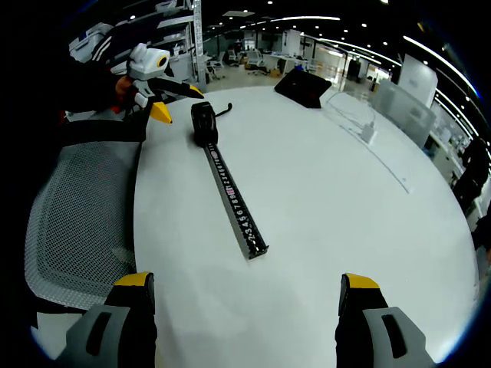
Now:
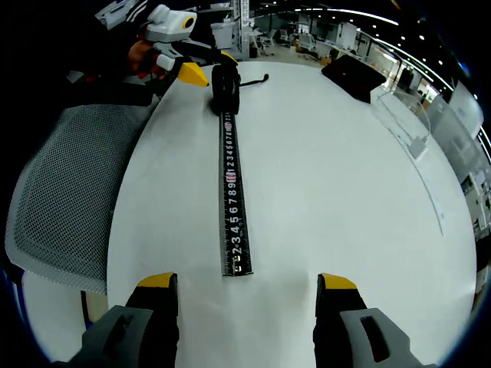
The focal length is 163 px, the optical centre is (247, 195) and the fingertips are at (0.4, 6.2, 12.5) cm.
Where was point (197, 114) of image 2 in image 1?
[183, 148]
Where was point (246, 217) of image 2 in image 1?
[251, 215]
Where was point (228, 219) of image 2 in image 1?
[238, 219]
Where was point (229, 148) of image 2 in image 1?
[221, 171]
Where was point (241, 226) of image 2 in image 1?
[249, 221]
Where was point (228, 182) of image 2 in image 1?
[229, 195]
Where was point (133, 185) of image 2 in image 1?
[146, 211]
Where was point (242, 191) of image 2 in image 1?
[241, 199]
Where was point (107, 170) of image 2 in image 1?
[113, 201]
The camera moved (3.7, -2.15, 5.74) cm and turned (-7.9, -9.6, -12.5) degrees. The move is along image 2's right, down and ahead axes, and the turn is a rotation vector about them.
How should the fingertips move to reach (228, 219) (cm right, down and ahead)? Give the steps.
Match in image 1: (238, 219)
Lens distortion: small
Corrected for the turn = (238, 219) rotated by (7.9, 9.6, 12.5) degrees = (263, 197)
Disparity in x = 263 - 228 = 35 px
Pixels from centre = 263 - 247 = 16 px
Depth = (focal length * move right - pixels from centre * move ahead) / disparity = (163 * 3.7 - 16 * 5.74) / 35 = (603.1 - 91.84) / 35 = 511.26 / 35 = 14.6 cm
Right of the camera = (x - centre x) * depth / focal length = (228 - 247) * 14.6 / 163 = -1.7 cm
Down from the camera = (y - centre y) * depth / focal length = (219 - 195) * 14.6 / 163 = 2.1 cm
From the fingertips = (right, down, depth) - fingertips = (-1.7, 2.1, 14.6) - (0.4, 6.2, 12.5) = (-2.1, -4.1, 2.1) cm
Between the fingers? no
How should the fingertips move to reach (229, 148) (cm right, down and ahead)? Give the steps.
Match in image 1: (221, 171)
Lens distortion: small
Corrected for the turn = (221, 171) rotated by (7.9, 9.6, 12.5) degrees = (256, 146)
Disparity in x = 256 - 229 = 27 px
Pixels from centre = 256 - 247 = 9 px
Depth = (focal length * move right - pixels from centre * move ahead) / disparity = (163 * 3.7 - 9 * 5.74) / 27 = (603.1 - 51.66) / 27 = 551.44 / 27 = 20.4 cm
Right of the camera ≈ -2.2 cm
Down from the camera ≈ -6.1 cm
From the fingertips = (right, down, depth) - fingertips = (-2.2, -6.1, 20.4) - (0.4, 6.2, 12.5) = (-2.6, -12.3, 7.9) cm
Between the fingers? no
